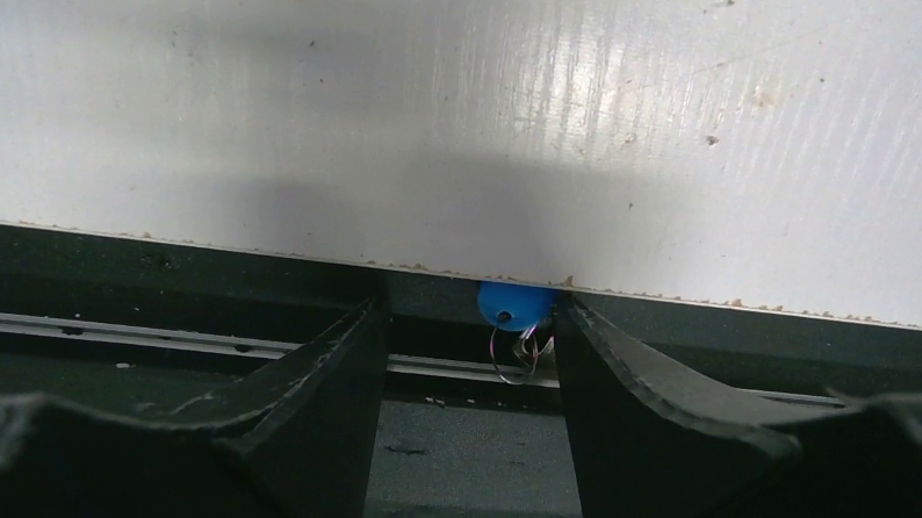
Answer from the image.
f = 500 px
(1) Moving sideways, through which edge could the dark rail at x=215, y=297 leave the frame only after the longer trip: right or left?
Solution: right
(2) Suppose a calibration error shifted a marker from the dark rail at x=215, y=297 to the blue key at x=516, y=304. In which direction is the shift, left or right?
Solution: right
